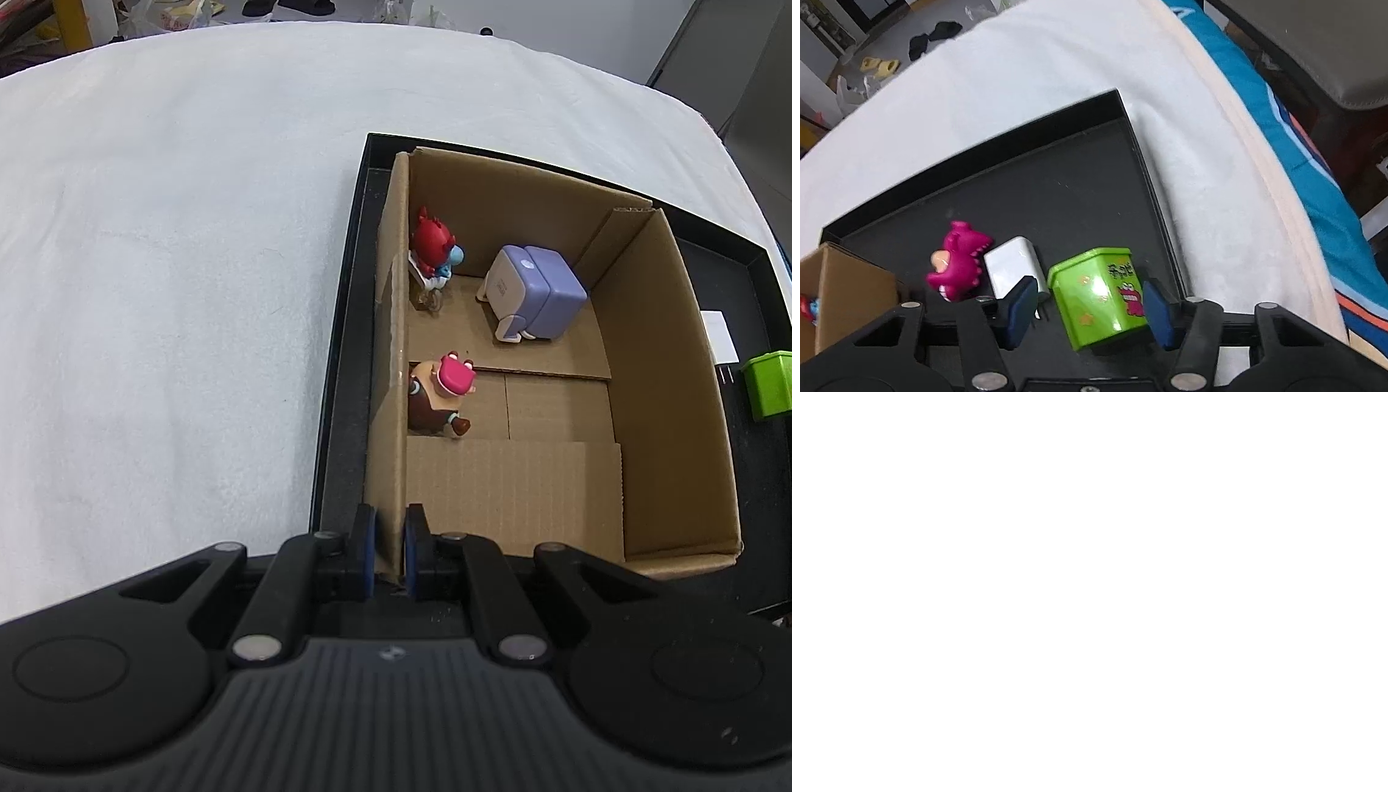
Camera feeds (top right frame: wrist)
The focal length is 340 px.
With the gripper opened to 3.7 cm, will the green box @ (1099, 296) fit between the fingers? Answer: No.
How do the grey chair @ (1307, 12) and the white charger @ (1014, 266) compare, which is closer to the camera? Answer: The white charger.
